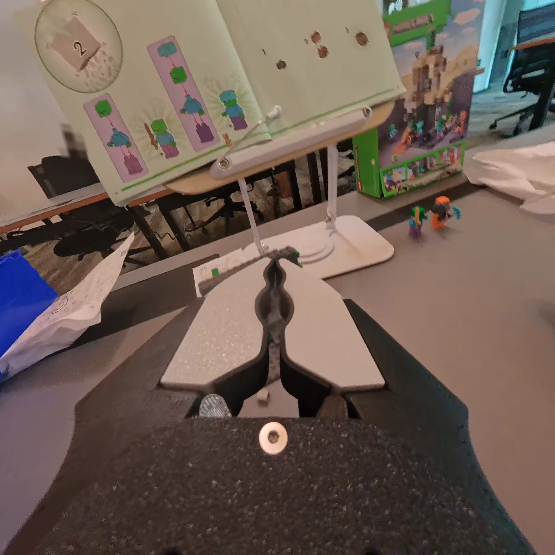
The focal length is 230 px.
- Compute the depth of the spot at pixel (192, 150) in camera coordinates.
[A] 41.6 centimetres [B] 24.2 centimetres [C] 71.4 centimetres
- B
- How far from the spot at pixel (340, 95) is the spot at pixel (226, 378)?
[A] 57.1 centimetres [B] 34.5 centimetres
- B
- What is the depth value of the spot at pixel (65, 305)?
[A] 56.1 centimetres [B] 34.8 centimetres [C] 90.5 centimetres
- B
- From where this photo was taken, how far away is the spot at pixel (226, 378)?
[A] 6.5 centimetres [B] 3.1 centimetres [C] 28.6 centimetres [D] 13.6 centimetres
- A
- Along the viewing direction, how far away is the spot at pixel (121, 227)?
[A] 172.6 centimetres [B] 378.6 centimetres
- A
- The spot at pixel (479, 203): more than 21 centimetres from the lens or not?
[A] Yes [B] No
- A
